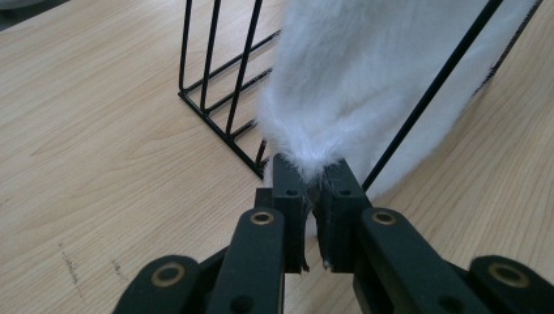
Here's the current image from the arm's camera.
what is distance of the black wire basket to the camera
18.2 cm from the camera.
